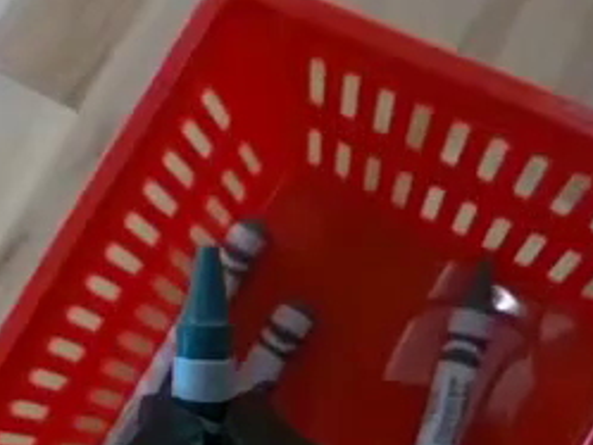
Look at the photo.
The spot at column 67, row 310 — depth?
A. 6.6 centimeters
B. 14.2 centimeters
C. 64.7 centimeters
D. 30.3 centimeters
B
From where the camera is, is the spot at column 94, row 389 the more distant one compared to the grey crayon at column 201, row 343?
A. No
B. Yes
B
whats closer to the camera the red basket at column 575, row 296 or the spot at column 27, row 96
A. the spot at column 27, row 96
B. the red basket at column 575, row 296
B
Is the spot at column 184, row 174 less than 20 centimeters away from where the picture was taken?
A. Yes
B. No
A
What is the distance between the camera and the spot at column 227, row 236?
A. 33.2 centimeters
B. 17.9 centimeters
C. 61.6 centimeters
B
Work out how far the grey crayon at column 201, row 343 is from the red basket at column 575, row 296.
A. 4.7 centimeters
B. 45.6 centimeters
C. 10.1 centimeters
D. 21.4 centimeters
C
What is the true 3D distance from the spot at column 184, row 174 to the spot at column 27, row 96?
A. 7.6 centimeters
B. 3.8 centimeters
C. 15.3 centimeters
A
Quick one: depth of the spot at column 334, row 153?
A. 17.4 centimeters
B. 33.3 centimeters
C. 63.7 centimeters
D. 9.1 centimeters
A
